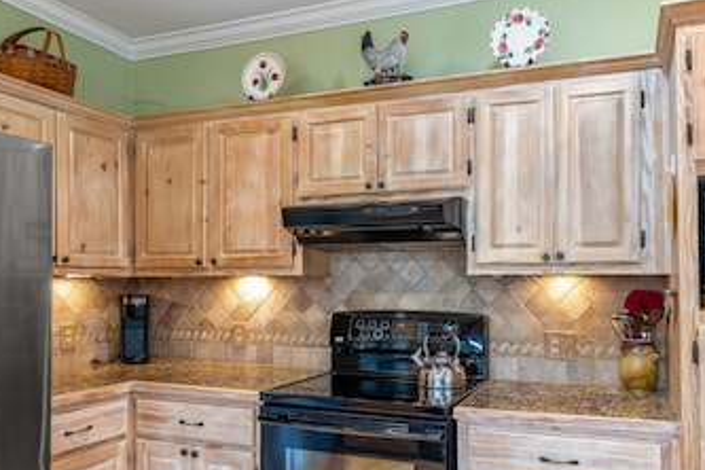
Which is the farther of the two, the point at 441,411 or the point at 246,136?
the point at 246,136

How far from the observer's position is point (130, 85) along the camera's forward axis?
3828 mm

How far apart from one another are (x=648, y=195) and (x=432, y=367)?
3.57ft

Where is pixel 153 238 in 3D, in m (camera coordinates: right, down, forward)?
(-1.04, 0.04, 3.27)

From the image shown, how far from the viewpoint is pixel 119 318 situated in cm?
362

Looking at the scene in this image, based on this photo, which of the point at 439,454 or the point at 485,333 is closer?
the point at 439,454

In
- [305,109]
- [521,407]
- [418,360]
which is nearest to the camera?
[521,407]

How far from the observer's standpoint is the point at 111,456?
269cm

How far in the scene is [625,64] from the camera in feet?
7.57

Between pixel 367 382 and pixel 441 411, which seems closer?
pixel 441 411

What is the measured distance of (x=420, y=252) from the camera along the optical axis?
2918mm

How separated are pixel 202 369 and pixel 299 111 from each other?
1441 mm

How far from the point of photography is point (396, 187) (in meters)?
2.68

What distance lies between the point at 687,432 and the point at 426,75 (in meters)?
2.02

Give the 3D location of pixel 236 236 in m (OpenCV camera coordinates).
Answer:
(-0.57, 0.02, 3.04)

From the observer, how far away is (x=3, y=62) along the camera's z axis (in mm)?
2822

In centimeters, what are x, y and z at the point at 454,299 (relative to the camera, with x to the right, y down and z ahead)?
(50, 32, 281)

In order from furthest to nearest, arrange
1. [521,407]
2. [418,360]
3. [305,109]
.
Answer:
[305,109] > [418,360] > [521,407]

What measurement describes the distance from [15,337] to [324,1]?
216cm

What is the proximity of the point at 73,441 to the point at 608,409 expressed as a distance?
2.16 meters

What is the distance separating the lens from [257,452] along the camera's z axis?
249cm

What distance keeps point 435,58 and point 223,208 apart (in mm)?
1297

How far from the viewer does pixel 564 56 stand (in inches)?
108
